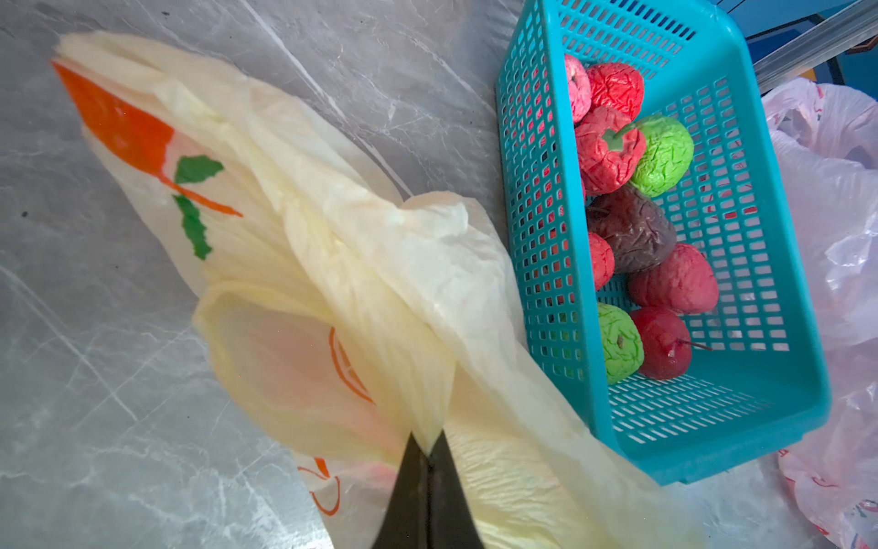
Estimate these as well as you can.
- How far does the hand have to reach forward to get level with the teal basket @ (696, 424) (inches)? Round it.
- Approximately 3 in
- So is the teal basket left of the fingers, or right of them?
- Right
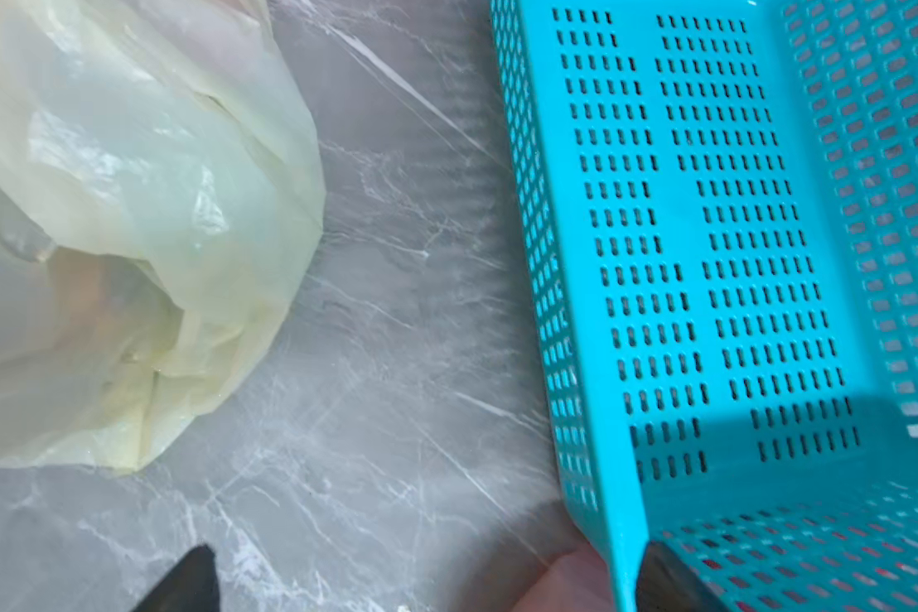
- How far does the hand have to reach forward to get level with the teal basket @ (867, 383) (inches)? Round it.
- Approximately 7 in
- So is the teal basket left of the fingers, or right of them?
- Right
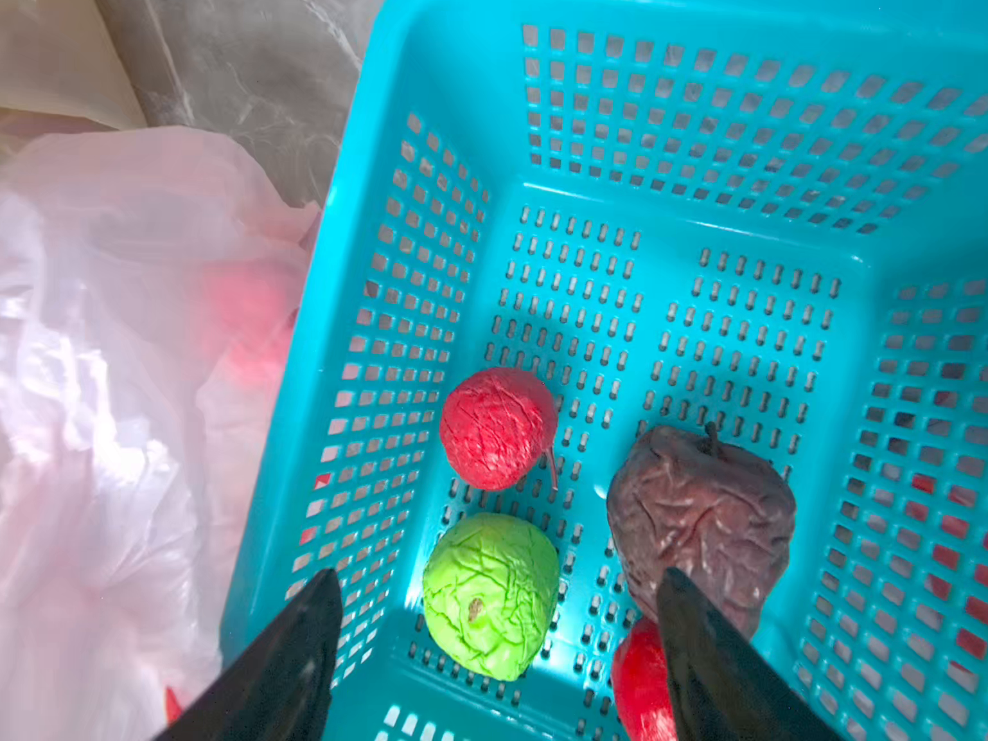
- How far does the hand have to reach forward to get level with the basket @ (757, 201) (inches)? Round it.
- Approximately 6 in
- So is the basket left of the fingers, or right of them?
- Right
